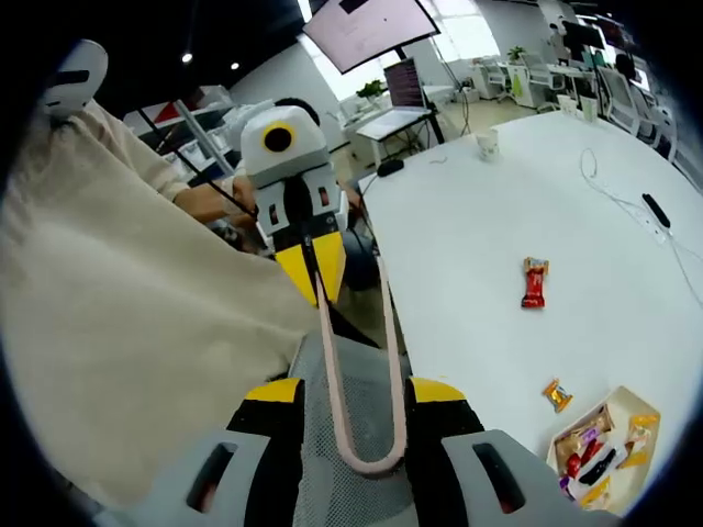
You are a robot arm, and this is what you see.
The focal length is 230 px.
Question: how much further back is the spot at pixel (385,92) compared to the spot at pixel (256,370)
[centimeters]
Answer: Approx. 189.3 cm.

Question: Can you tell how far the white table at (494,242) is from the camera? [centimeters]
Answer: Approx. 36.8 cm.

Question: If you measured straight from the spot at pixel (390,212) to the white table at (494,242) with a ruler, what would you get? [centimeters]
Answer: Approx. 28.4 cm.

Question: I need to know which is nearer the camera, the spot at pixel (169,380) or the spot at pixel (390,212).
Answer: The spot at pixel (169,380).

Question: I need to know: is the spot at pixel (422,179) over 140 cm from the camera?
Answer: No.

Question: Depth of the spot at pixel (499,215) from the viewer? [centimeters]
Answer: Approx. 39.9 cm.

